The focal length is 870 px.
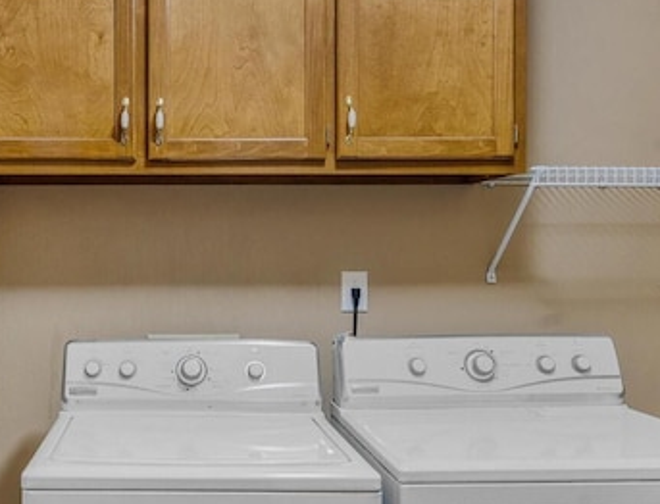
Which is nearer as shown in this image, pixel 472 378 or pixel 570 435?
pixel 570 435

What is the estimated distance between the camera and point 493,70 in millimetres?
2179

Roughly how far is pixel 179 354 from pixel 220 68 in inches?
28.9

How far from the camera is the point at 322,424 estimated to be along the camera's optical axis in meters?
2.09

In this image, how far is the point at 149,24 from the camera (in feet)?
6.99

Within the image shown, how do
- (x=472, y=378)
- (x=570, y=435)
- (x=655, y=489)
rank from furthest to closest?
1. (x=472, y=378)
2. (x=570, y=435)
3. (x=655, y=489)

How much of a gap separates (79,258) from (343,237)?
752 millimetres

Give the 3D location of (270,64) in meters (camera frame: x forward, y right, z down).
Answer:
(2.15, -0.15, -0.46)

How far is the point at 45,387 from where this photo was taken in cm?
246

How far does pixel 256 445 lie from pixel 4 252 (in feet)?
3.50

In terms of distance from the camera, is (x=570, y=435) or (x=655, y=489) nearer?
(x=655, y=489)

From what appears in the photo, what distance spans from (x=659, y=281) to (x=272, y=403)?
3.98ft

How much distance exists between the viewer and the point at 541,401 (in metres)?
2.27

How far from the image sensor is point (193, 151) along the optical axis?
2147 millimetres

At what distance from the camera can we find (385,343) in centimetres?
228

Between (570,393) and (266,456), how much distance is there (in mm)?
942

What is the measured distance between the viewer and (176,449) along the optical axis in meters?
1.76

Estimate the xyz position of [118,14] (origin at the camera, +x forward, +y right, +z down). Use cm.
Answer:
(213, -52, -58)

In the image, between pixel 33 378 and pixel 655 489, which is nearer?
pixel 655 489

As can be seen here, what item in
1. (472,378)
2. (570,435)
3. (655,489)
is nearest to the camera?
(655,489)

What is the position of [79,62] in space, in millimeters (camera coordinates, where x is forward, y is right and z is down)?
(2134, -615, -466)

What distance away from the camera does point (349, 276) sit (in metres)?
2.51

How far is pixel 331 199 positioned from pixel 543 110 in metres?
0.68
